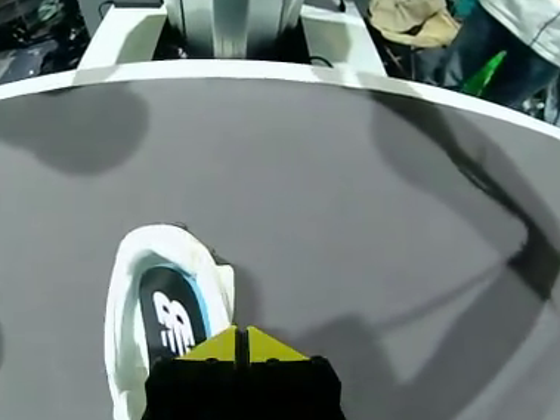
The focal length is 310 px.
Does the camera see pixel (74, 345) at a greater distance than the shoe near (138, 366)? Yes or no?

Yes.

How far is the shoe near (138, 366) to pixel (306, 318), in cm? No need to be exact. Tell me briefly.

About 15 centimetres.

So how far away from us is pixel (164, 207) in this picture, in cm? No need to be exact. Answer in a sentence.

I'd estimate 29 centimetres.

